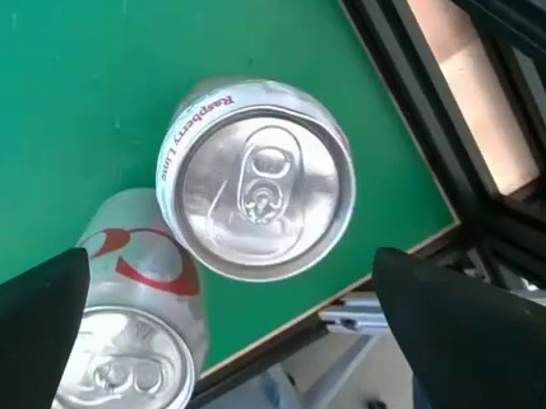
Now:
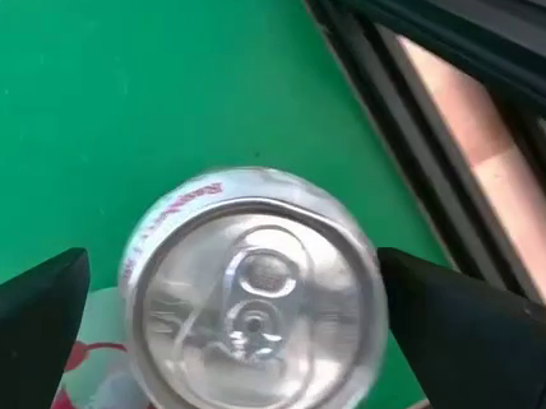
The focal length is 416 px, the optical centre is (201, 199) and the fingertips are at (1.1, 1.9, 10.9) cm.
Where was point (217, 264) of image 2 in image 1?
[233, 157]
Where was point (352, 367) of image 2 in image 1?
[332, 221]
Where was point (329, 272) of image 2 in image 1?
[315, 156]
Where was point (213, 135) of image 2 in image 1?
[211, 46]
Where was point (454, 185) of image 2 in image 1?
[423, 81]
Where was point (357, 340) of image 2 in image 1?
[335, 203]
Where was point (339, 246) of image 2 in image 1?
[322, 137]
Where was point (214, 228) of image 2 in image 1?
[230, 131]
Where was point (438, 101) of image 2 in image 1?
[410, 4]
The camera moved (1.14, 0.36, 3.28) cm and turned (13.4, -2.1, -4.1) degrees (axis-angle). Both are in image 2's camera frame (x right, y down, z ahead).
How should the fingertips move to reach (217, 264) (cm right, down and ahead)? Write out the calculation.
In image 1: (233, 157)
Lens distortion: small
With the camera's turn undone = (233, 157) rotated by (-13.4, 2.1, 4.1) degrees = (248, 258)
Parallax in x = 248 - 217 = 31 px
Pixels from centre = 248 - 201 = 47 px
Depth = (focal length * move right - pixels from centre * move ahead) / parallax = (416 * 1.14 - 47 * 3.28) / 31 = (474.24 - 154.16) / 31 = 320.08 / 31 = 10.3 cm
Right of the camera = (x - centre x) * depth / focal length = (217 - 201) * 10.3 / 416 = 0.4 cm
Down from the camera = (y - centre y) * depth / focal length = (264 - 199) * 10.3 / 416 = 1.6 cm
Offset = (right, down, depth) - fingertips = (0.4, 1.6, 10.3) - (1.1, 1.9, 10.9) = (-0.7, -0.3, -0.6) cm
Is that point where the fingertips would close? yes
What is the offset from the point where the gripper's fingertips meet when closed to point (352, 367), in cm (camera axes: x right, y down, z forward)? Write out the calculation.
In image 1: (332, 221)
Lens distortion: small, but the parallax is too slight for a reliable depth
Depth by eye ≈ 9.8 cm
Right of the camera = (x - centre x) * depth / focal length = (352 - 201) * 9.8 / 416 = 3.6 cm
Down from the camera = (y - centre y) * depth / focal length = (367 - 199) * 9.8 / 416 = 4.0 cm
Offset = (right, down, depth) - fingertips = (3.6, 4.0, 9.8) - (1.1, 1.9, 10.9) = (2.5, 2.1, -1.1) cm
Is that point where the fingertips would close? maybe
